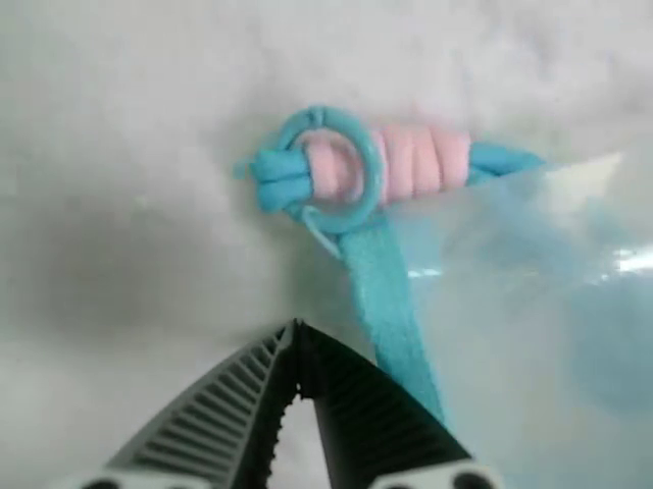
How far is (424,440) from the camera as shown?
89mm

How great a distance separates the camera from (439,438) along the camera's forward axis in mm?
89
